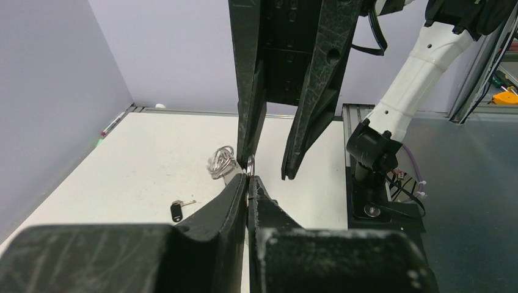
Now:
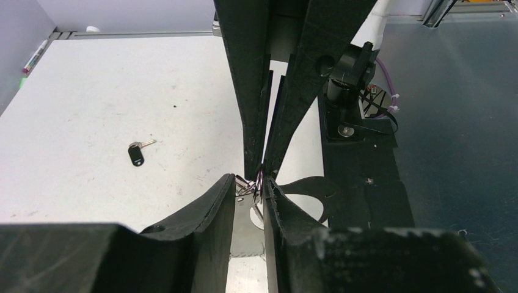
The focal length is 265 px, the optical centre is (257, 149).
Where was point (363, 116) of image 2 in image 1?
[390, 199]
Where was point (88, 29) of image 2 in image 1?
[157, 106]
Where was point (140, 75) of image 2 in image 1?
[192, 145]
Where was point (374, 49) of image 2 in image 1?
[392, 138]
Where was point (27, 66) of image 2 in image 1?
[105, 130]
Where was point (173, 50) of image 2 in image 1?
[222, 127]
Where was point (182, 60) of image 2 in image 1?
[228, 136]
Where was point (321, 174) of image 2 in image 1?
hidden
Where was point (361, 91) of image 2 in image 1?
[389, 176]
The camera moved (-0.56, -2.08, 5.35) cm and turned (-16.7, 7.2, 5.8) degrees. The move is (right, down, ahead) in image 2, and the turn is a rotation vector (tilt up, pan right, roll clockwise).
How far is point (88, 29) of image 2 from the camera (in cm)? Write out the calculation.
Match in image 1: (157, 106)
Lens distortion: small
Without the rotation = (157, 106) rotated by (16.7, -7.2, -5.8) degrees = (96, 29)
Disparity in x = 96 − 88 = 8 px, too small to triangulate
Depth ≈ 75.9 cm
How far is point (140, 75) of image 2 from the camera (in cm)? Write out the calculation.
Match in image 1: (192, 145)
Lens distortion: small
Without the rotation = (192, 145) rotated by (16.7, -7.2, -5.8) degrees = (147, 72)
Disparity in x = 147 − 140 = 7 px, too small to triangulate
Depth ≈ 62.8 cm
